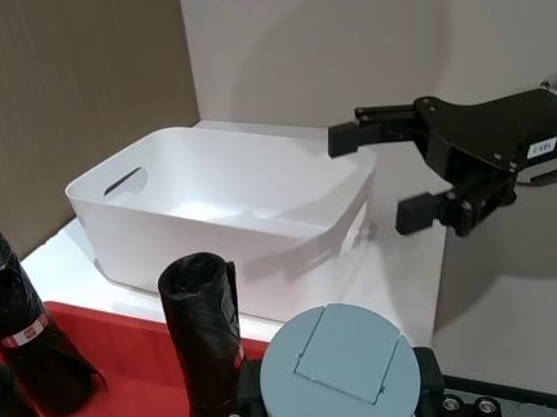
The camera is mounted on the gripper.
Query: Given the spot at pixel x=420, y=220 and the spot at pixel x=394, y=254, return the one closer to the camera.
Result: the spot at pixel x=420, y=220
Query: Does the spot at pixel x=56, y=239 or the spot at pixel x=521, y=376 sit farther from the camera?
Result: the spot at pixel x=521, y=376
Query: Give me the depth of the spot at pixel x=555, y=56. Roughly is fine.
Result: 744 mm
